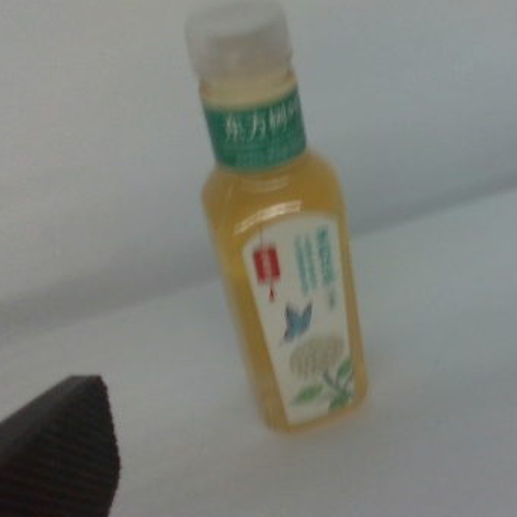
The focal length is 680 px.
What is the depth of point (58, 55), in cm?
42.6
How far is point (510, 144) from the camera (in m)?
0.569
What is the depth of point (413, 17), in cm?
48.6
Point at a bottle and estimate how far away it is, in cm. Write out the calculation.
Location: (269, 194)
Opposite edges: (209, 229), (341, 197)
Apparent size = sqrt((341 - 209)^2 + (229 - 197)^2) = 136 px
Physical size: about 5.9 cm
Distance = focal length * physical size / apparent size = 680 * 5.9 / 136 = 29.5 cm
